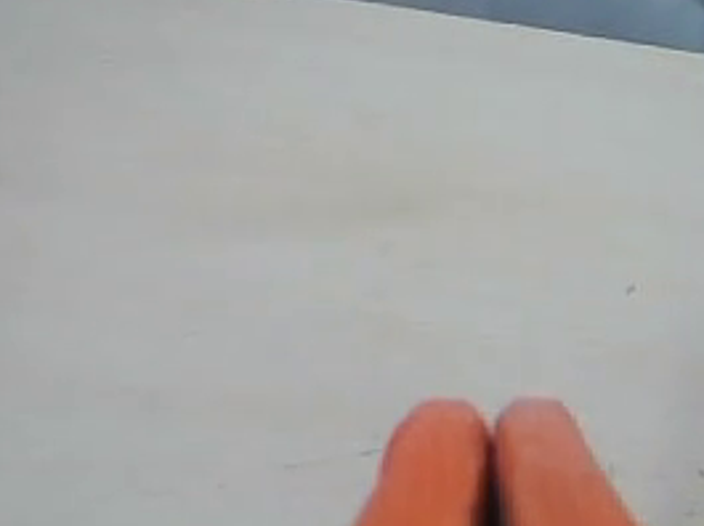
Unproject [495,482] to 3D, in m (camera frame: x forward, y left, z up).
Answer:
(0.100, -0.011, -0.017)

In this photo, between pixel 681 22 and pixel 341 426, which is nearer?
pixel 341 426

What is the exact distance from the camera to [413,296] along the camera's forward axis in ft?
1.58

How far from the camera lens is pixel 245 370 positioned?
44.0 cm

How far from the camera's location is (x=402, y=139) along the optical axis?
1.899ft

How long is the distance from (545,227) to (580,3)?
0.891ft

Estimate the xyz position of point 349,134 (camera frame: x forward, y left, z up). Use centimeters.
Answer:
(57.9, 0.1, 5.7)

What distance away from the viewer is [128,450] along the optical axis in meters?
0.41

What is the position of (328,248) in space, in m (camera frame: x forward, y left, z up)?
(0.503, 0.009, 0.006)

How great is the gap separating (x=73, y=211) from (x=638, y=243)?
0.22m

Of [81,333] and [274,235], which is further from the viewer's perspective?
[274,235]

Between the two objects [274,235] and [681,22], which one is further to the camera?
[681,22]

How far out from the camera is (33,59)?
606mm

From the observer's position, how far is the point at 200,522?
385 millimetres

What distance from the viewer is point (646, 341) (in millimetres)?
472

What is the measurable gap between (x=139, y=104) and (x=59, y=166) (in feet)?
0.20

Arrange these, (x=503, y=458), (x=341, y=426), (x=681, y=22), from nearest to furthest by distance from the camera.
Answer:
1. (x=503, y=458)
2. (x=341, y=426)
3. (x=681, y=22)

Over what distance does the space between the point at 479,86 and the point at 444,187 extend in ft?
0.33

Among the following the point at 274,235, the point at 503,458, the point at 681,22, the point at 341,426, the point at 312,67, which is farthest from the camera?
the point at 681,22

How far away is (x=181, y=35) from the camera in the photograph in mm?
642

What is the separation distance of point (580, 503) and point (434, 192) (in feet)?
1.48

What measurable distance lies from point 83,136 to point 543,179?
19.5 centimetres

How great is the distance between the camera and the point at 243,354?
44.6 centimetres
